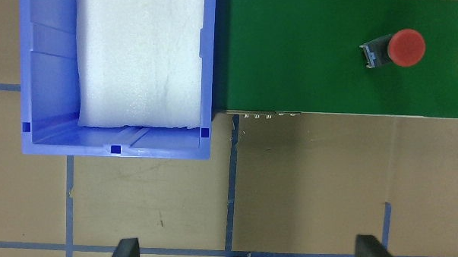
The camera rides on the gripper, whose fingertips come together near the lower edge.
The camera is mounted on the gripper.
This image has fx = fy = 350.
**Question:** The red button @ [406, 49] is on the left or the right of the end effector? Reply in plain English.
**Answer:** In the photo, the red button @ [406, 49] is found to the right of the gripper.

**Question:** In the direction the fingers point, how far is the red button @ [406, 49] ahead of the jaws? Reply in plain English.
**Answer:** In the gripper's forward direction, the gap from the tips to the red button @ [406, 49] measures 9.5 inches.

